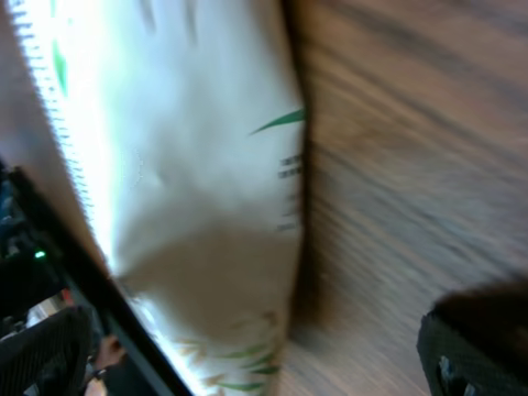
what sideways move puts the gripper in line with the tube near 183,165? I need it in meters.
Left: 0.018m.
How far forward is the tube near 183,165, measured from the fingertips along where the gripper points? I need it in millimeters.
About 13mm.
